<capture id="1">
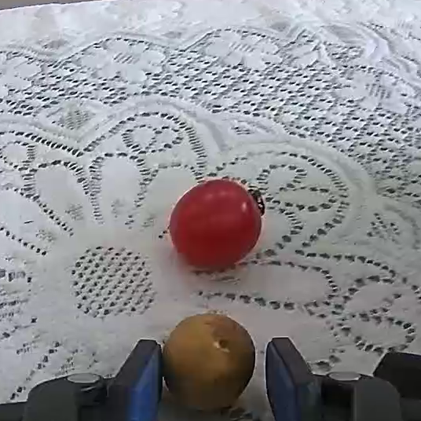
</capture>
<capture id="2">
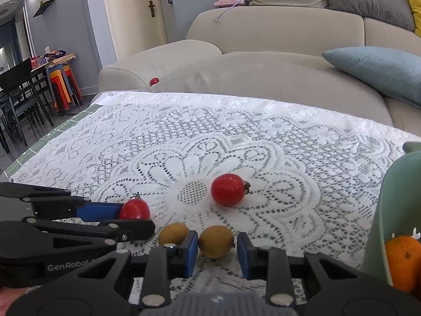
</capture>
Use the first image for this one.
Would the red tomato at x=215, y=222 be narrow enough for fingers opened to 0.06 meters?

yes

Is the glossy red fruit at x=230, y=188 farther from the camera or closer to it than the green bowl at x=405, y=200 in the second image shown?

farther

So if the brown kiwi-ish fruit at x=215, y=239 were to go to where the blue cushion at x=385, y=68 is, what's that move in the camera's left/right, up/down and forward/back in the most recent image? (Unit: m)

right: 0.440 meters, up: 0.341 meters, forward: 0.242 meters

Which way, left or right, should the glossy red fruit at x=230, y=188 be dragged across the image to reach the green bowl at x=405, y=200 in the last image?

right

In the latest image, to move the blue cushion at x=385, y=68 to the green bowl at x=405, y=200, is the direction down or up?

down

